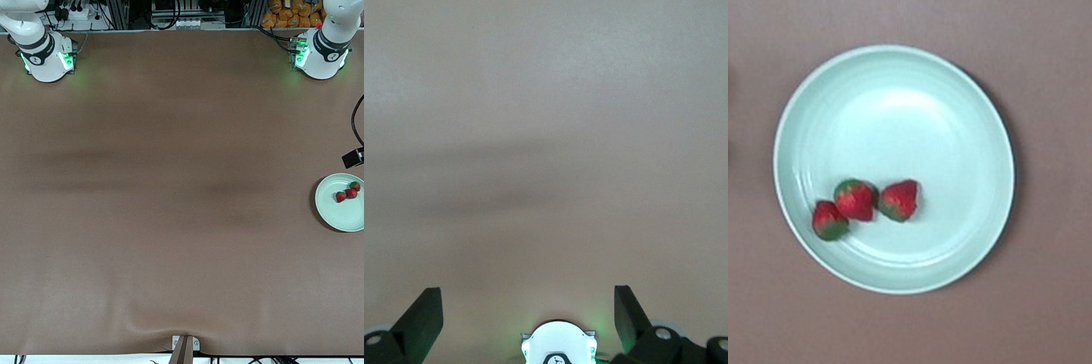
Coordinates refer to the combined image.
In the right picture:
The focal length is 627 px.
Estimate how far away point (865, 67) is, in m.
0.491
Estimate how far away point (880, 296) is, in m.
0.562
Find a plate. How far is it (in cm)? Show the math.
Pixel: (939, 106)
Endpoints: (894, 45), (894, 294)
Size in the image = 294 - 45 = 249 px
Physical size ≈ 20.0 cm
Depth = focal length · physical size / size in the image = 627 · 20.0 / 249 = 50.4 cm
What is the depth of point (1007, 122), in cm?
50.1
